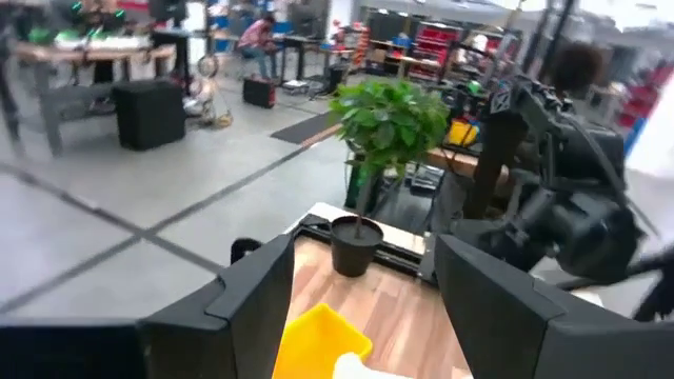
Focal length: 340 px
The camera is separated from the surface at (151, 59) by 11.1 ft.
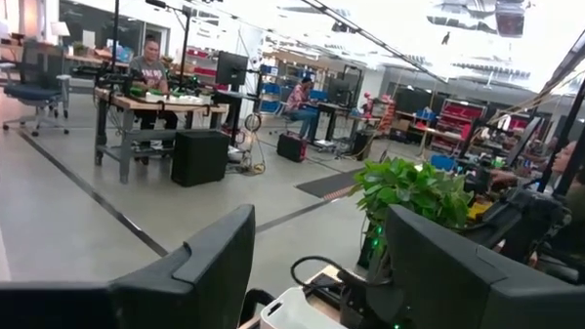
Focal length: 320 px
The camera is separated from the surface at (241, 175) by 13.8 ft.
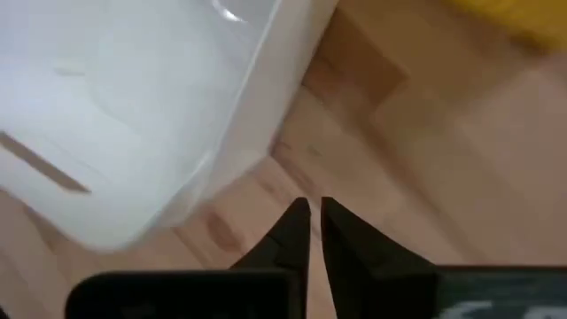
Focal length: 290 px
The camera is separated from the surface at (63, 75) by 0.7 ft.
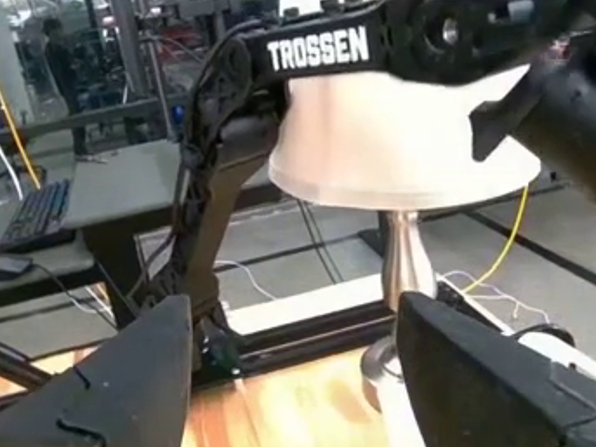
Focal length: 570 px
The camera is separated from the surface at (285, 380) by 2.4 ft.
